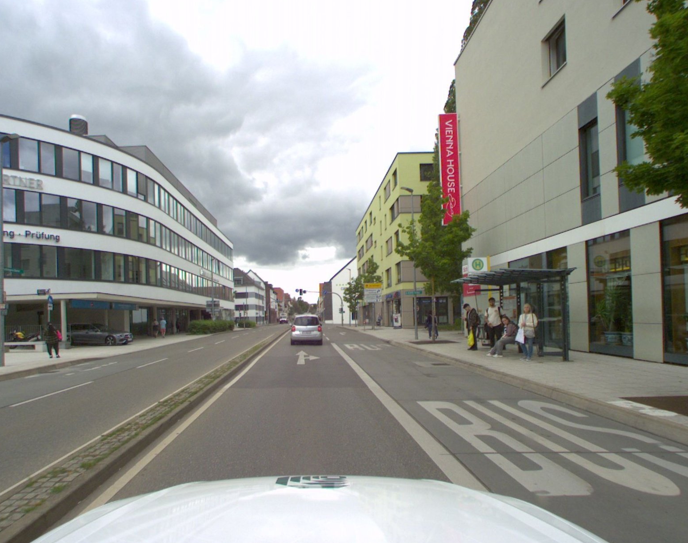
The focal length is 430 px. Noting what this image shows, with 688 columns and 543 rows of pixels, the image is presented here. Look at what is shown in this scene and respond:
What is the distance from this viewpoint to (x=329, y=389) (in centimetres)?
873

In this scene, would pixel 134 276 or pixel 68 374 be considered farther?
pixel 134 276

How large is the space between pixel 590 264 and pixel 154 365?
1438cm

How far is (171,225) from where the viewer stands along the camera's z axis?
43.0 m

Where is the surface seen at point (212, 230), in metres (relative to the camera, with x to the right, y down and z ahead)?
(-19.49, -5.80, 62.19)

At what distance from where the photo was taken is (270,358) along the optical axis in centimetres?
1486

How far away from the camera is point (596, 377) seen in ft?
29.6

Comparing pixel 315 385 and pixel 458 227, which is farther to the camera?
pixel 458 227

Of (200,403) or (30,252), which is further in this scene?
(30,252)

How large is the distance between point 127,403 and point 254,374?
12.8 ft

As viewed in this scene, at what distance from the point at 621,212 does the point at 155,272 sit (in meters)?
35.9

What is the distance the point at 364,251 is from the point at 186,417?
5965cm

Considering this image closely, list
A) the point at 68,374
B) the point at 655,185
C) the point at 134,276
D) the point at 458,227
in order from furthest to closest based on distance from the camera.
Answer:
1. the point at 134,276
2. the point at 458,227
3. the point at 68,374
4. the point at 655,185

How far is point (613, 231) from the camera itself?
504 inches

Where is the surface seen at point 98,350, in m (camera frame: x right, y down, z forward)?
(-13.38, 4.23, 21.88)

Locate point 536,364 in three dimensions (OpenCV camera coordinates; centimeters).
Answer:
(481, 236, 1125)

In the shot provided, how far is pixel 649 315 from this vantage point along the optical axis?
450 inches

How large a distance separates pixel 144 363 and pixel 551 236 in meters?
15.0

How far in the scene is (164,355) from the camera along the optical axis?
17.9 metres

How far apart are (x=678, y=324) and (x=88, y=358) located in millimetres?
19465

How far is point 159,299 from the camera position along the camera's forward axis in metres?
38.3

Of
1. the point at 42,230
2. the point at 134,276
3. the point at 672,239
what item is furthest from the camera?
the point at 134,276

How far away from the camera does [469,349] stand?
15854 mm
